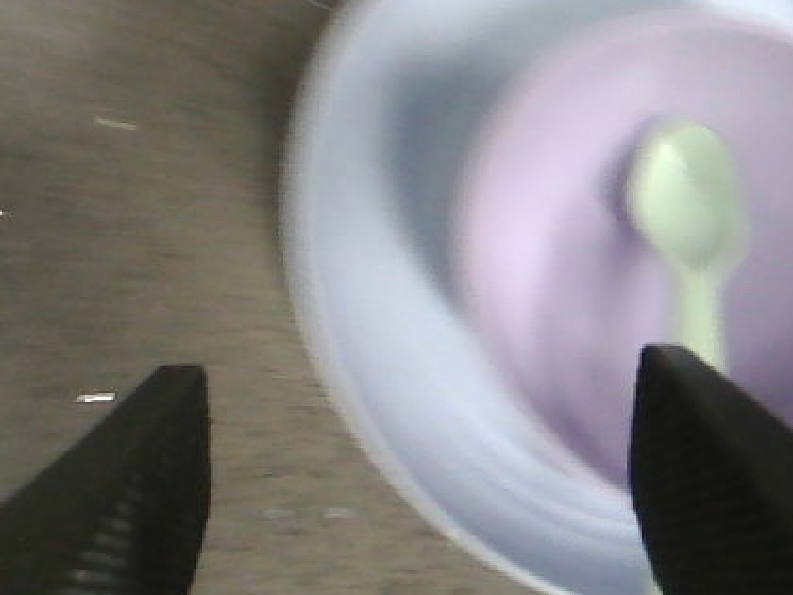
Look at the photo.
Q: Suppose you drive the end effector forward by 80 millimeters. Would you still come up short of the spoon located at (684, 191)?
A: Yes
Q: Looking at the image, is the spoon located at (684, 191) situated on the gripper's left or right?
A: The answer is right.
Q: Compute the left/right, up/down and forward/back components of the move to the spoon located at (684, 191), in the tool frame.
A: It's 86 millimeters right, 40 millimeters down and 170 millimeters forward.
